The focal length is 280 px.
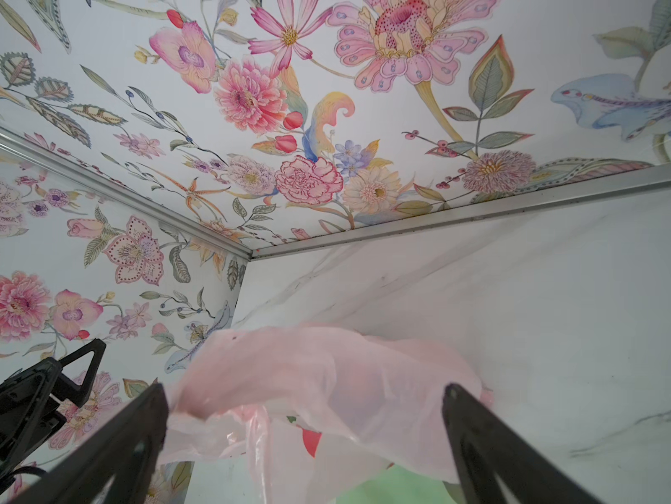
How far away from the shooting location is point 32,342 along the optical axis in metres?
0.528

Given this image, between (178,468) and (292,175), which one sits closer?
(292,175)

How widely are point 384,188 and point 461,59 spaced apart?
235mm

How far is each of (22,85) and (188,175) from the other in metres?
0.287

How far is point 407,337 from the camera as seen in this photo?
0.480 m

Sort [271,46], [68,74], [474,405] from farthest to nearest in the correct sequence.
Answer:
[68,74]
[271,46]
[474,405]

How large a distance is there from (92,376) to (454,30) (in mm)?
565

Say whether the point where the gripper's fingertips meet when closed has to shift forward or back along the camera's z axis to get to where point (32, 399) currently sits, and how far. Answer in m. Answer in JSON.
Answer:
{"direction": "forward", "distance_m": 0.145}

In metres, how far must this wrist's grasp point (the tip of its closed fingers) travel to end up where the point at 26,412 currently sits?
0.325

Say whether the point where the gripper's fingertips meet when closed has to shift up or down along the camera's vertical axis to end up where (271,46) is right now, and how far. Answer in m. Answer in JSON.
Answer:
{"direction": "up", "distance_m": 0.271}

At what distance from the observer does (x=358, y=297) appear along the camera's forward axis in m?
0.569

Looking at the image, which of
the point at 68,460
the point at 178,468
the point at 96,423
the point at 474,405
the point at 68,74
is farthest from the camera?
the point at 178,468

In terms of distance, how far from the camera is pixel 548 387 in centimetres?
35.9

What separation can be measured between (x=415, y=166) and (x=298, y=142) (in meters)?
0.193

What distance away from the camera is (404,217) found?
590 mm

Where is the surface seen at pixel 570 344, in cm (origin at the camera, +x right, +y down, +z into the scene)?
(26.3, 9.7, 36.1)

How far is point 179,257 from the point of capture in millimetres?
778

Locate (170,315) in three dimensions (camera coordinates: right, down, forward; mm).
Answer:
(-468, 167, 748)

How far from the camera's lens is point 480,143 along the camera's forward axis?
0.412 m

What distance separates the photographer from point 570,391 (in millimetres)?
347

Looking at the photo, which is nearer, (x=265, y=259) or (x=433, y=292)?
(x=433, y=292)

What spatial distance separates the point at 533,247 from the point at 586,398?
0.555 feet

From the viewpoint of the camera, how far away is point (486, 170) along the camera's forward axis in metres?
0.452

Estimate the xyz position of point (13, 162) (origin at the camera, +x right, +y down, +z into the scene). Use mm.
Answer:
(-696, -179, 518)

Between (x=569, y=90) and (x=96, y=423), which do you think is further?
(x=96, y=423)

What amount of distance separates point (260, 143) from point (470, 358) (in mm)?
441

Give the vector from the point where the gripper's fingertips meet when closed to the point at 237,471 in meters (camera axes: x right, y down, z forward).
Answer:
(-0.202, 0.398, 0.512)
